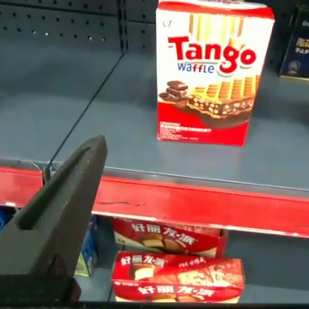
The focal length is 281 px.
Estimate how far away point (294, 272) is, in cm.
62.3
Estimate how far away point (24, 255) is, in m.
0.067
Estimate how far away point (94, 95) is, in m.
0.370
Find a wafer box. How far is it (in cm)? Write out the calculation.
Location: (215, 69)
Opposite edges: (156, 72), (261, 72)
Size in pixels = 261 - 156 = 105 px
Actual size ~ 9.5 cm
Distance from the camera = focal length * actual size / size in pixels = 281 * 9.5 / 105 = 25.4 cm
